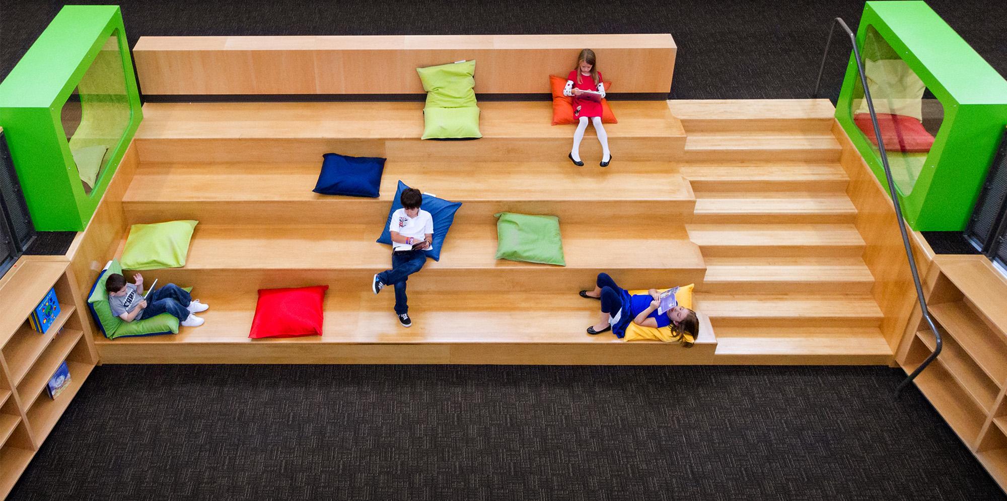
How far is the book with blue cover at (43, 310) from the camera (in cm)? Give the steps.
Edge pixels: (56, 296), (33, 328)
Real size: about 22.7 cm
Size in pixels = sqrt((56 - 33)^2 + (328 - 296)^2) = 39 px
Focal length: about 830 px
Depth = focal length * real size / size in pixels = 830 * 22.7 / 39 = 483.1 cm
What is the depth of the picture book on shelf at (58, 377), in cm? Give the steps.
Edge pixels: (68, 368), (48, 395)
Real size: about 20.0 cm
Size in pixels = sqrt((68 - 48)^2 + (395 - 368)^2) = 34 px
Depth = focal length * real size / size in pixels = 830 * 20.0 / 34 = 488.2 cm
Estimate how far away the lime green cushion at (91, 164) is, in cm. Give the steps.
Edge pixels: (92, 145), (92, 189)
Real size: about 27.5 cm
Size in pixels = 189 - 145 = 44 px
Depth = focal length * real size / size in pixels = 830 * 27.5 / 44 = 518.8 cm
